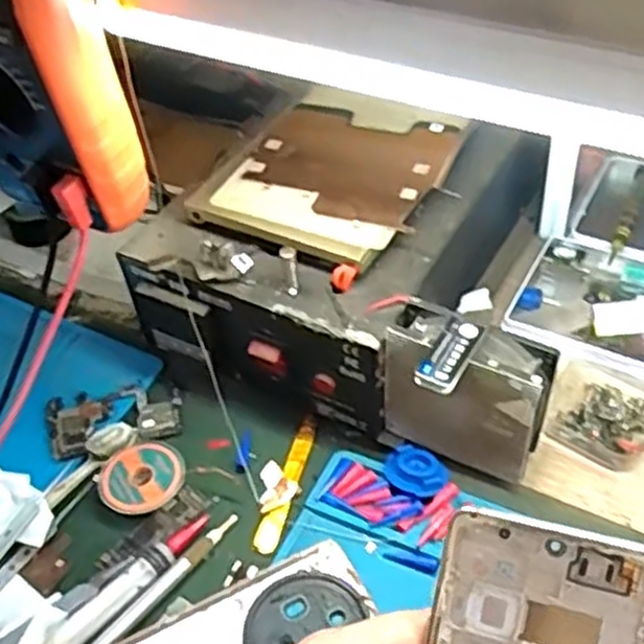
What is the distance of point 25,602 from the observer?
39.6 centimetres

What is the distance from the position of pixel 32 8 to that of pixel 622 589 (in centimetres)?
29.0

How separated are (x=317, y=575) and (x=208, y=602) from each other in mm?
54

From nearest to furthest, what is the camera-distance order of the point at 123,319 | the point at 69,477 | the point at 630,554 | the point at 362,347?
1. the point at 630,554
2. the point at 362,347
3. the point at 69,477
4. the point at 123,319

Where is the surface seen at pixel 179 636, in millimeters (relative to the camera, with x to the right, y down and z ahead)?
(-67, 148, 372)

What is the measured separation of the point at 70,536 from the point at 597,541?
0.917ft

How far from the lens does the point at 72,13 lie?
309 millimetres

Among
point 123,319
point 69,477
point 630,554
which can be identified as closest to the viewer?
point 630,554

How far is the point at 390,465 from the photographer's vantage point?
426mm

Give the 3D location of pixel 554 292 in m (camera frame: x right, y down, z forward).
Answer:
(0.154, -0.020, 0.521)

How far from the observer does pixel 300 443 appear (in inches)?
17.68

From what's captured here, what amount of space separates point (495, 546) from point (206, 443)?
8.90 inches

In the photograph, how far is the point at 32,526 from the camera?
41.6 centimetres

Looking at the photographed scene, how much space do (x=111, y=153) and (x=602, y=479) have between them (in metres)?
0.301

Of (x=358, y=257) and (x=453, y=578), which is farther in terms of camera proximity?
(x=358, y=257)

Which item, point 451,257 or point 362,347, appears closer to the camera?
point 362,347

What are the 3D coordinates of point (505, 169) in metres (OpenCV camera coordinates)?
(0.109, -0.090, 0.471)

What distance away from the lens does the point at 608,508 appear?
41.3cm

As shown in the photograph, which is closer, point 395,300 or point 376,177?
point 395,300

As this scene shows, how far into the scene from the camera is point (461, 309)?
0.394m

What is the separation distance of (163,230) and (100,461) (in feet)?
0.442

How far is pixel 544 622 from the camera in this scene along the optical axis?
0.890 ft

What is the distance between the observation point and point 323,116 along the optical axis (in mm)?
480
